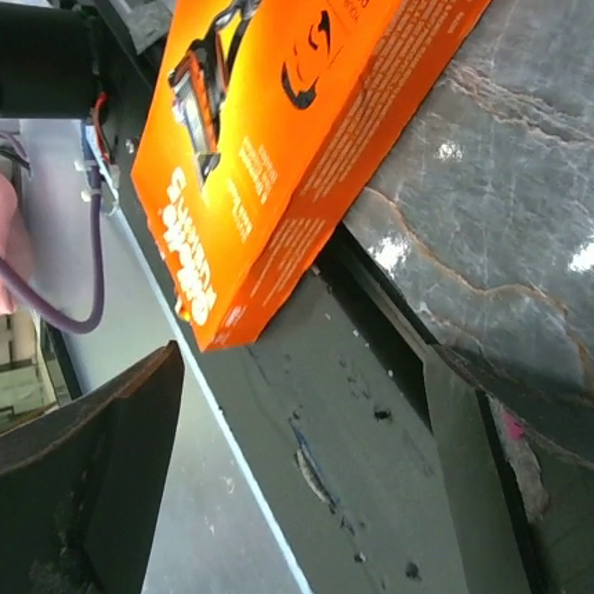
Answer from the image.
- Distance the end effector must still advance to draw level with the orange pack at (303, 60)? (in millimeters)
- 56 mm
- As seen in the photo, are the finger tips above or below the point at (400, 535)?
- above
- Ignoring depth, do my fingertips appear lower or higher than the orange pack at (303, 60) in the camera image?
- lower
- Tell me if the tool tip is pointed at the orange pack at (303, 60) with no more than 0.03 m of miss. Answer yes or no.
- no
